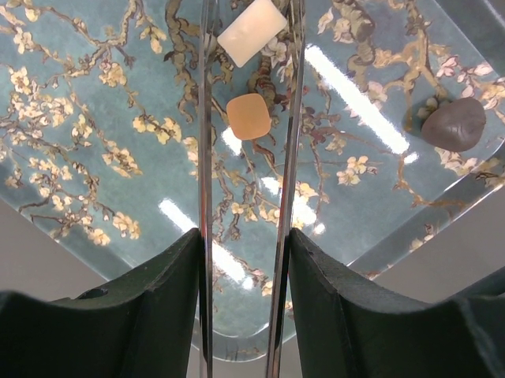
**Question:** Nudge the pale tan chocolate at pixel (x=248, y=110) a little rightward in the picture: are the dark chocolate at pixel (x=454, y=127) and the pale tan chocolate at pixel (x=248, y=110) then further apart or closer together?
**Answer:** closer together

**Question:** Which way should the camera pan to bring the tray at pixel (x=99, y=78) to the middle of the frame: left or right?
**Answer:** left

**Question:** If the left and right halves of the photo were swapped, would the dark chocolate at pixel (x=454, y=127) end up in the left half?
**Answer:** yes

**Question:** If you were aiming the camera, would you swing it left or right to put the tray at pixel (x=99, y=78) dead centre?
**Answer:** left

